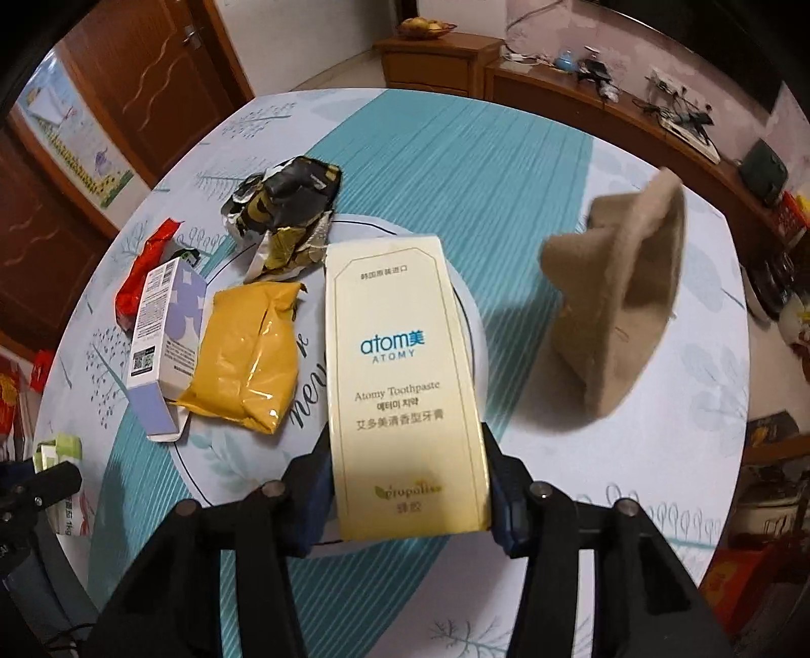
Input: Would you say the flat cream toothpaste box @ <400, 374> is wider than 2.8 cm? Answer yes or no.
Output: Yes.
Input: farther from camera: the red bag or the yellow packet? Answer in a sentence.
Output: The red bag is further.
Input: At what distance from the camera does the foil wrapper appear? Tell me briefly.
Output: About 14 cm from the camera.
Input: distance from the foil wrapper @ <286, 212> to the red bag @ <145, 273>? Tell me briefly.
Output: Straight line: 13 cm.
